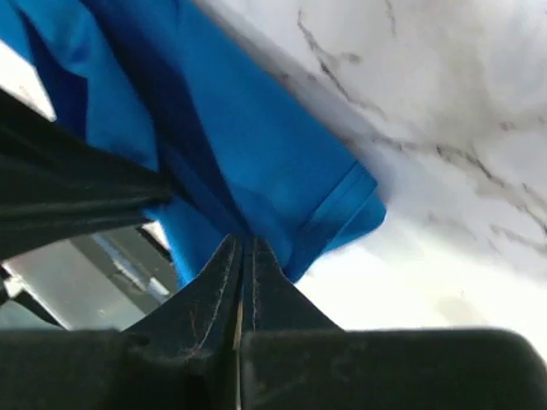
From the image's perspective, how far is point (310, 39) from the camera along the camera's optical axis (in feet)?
0.433

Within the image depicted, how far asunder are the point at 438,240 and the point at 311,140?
0.162ft

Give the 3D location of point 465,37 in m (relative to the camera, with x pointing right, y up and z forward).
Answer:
(0.041, 0.036, 0.106)

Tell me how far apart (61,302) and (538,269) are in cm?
65.3

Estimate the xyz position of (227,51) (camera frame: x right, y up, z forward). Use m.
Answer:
(-0.013, 0.045, 0.144)

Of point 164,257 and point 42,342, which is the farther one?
point 164,257

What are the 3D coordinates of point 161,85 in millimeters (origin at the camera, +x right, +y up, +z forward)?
(-36, 38, 158)

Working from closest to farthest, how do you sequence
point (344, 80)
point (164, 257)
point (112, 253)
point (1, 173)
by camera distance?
point (1, 173) < point (344, 80) < point (164, 257) < point (112, 253)

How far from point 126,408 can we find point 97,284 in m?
0.457

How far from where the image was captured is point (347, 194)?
145mm

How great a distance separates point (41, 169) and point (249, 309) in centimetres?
6.7

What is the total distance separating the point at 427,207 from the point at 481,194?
19 mm

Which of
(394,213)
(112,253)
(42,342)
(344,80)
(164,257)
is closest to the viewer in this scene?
(42,342)

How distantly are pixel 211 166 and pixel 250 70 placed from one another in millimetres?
36

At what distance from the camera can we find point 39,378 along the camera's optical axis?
0.106ft

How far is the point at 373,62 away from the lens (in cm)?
12.4

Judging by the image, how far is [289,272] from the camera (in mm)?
160

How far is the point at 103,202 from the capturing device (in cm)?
14.0

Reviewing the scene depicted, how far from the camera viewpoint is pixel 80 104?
0.166m

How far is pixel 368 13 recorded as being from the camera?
116 millimetres

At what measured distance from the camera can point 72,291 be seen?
56.6 centimetres

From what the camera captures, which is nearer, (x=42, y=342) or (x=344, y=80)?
(x=42, y=342)
